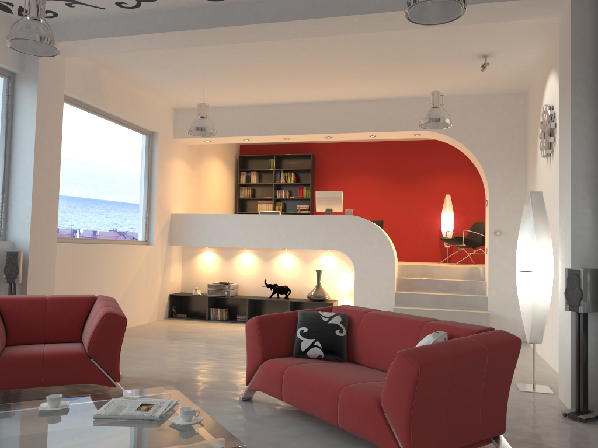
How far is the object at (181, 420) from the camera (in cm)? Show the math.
Opposite edges: (171, 416), (200, 421)
Real span ≈ 15.4 cm
Span in pixels = sqrt((200 - 171)^2 + (421 - 416)^2) = 29 px
Focal length ≈ 520 px
Distance from the camera = focal length * real span / span in pixels = 520 * 15.4 / 29 = 276.1 cm
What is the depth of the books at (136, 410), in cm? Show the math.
Opposite edges: (93, 417), (178, 399)
Real span ≈ 47.2 cm
Span in pixels = sqrt((178 - 93)^2 + (417 - 399)^2) = 87 px
Distance from the camera = focal length * real span / span in pixels = 520 * 47.2 / 87 = 282.1 cm
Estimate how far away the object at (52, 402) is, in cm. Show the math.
Opposite edges: (39, 406), (70, 405)
Real span ≈ 16.8 cm
Span in pixels = sqrt((70 - 39)^2 + (406 - 405)^2) = 31 px
Distance from the camera = focal length * real span / span in pixels = 520 * 16.8 / 31 = 281.8 cm
